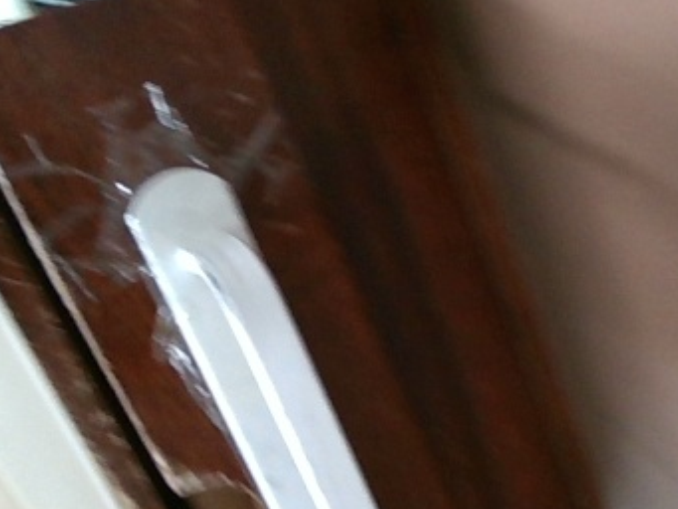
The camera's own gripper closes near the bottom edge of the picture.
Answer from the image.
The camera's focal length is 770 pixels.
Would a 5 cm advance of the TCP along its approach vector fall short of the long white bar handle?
Yes.
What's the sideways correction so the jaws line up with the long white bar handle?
Left by 4.5 cm.
